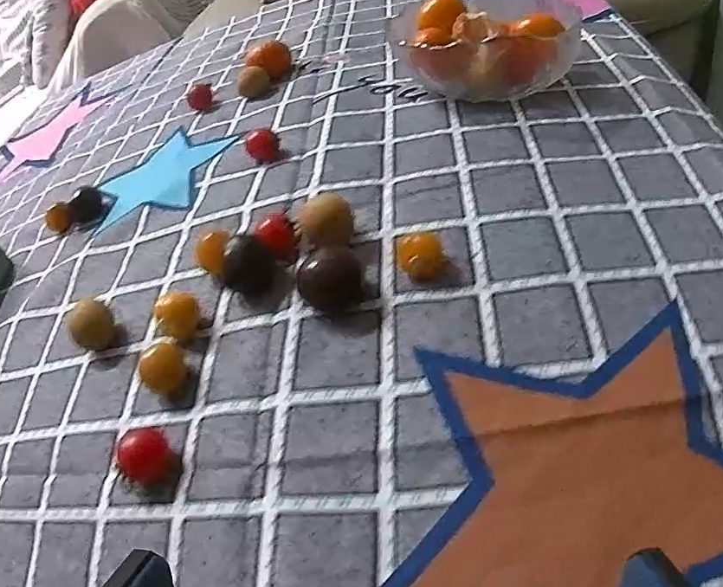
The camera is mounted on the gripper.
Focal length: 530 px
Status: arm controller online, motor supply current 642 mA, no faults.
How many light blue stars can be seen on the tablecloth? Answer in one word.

One

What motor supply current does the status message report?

642 mA

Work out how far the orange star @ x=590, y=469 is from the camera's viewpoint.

The camera sees the orange star @ x=590, y=469 at a depth of 15.0 cm.

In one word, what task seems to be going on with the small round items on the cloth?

Sorting

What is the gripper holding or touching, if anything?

The gripper does not appear to be holding or touching anything.

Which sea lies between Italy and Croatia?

The Adriatic Sea

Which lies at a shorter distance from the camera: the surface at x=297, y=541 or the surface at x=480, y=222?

In the comparison between the surface at x=297, y=541 and the surface at x=480, y=222, the closer to the camera is the surface at x=297, y=541.

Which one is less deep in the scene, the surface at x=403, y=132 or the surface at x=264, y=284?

From the camera's viewpoint, the closer of the surface at x=403, y=132 and the surface at x=264, y=284 is the surface at x=264, y=284.

